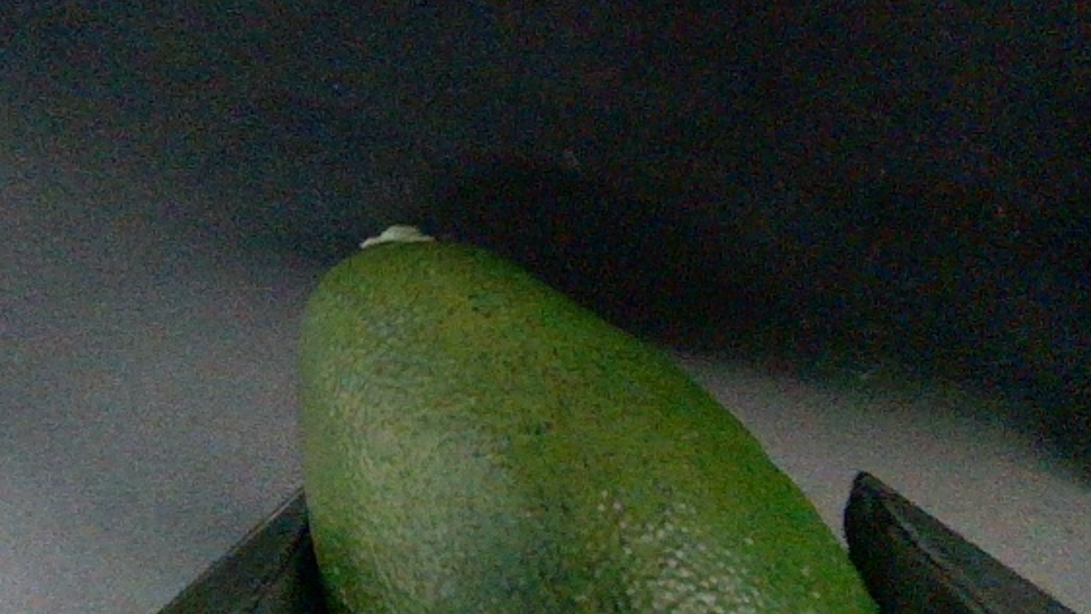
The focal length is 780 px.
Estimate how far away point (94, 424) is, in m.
0.114
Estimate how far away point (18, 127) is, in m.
0.119
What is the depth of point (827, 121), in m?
0.127
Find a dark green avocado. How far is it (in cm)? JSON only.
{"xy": [573, 529], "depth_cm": 6.6}
